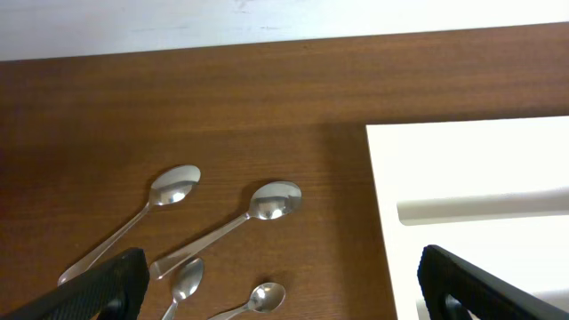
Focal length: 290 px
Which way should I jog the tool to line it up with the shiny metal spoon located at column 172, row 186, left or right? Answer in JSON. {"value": "left"}
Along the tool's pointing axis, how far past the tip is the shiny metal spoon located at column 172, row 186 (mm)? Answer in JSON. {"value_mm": 221}
